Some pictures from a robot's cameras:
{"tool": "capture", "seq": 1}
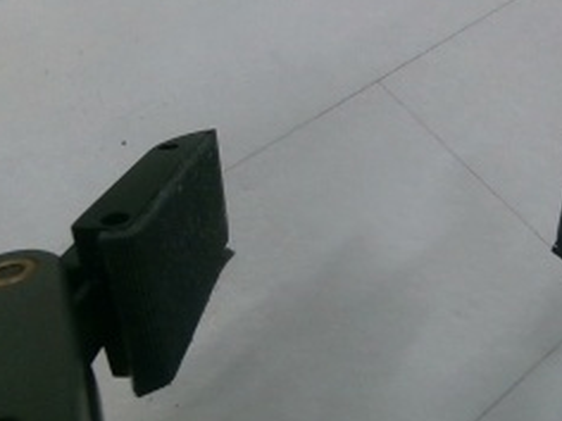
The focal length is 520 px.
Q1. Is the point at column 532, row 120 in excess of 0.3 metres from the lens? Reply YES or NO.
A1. NO

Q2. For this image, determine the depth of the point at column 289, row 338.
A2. 0.125 metres

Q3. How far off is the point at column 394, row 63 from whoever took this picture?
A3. 0.165 metres

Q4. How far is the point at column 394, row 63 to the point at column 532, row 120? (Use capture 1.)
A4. 0.047 metres

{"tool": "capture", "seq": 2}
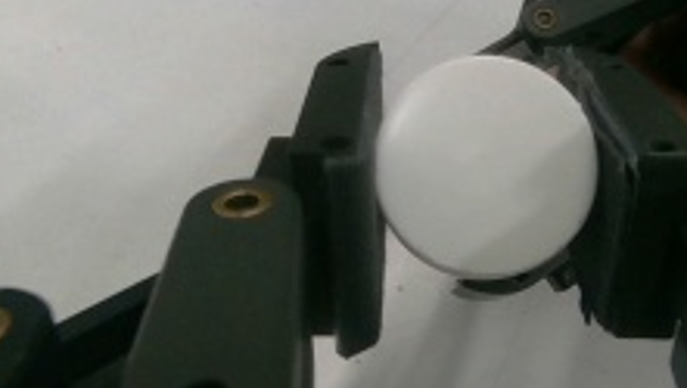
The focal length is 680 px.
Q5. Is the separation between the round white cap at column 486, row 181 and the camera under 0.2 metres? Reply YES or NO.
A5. YES

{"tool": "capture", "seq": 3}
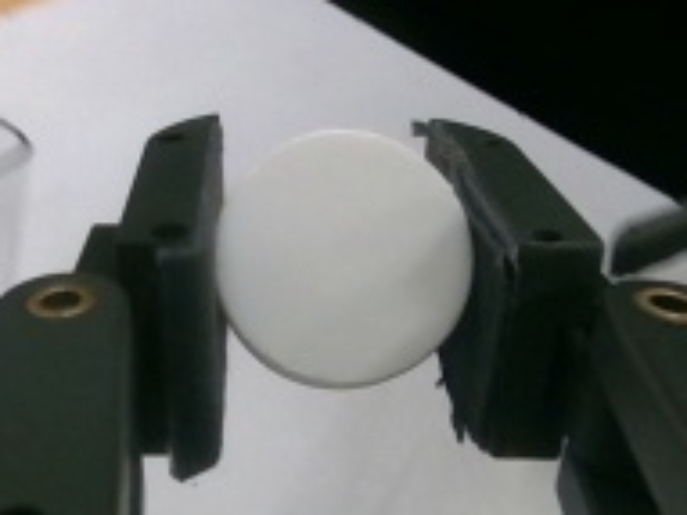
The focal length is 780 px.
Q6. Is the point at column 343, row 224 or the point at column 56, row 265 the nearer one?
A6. the point at column 343, row 224

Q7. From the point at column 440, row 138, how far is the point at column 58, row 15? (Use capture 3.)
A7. 0.368 metres

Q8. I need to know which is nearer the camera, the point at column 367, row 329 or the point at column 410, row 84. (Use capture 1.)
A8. the point at column 367, row 329

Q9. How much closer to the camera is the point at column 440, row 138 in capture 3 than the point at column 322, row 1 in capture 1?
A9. 0.064 metres

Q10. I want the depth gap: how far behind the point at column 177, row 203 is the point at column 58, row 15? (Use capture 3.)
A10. 0.332 metres

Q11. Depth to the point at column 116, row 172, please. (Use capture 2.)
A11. 0.212 metres

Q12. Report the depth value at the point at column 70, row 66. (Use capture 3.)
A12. 0.392 metres

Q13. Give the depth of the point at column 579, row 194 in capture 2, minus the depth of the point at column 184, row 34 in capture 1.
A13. -0.091 metres

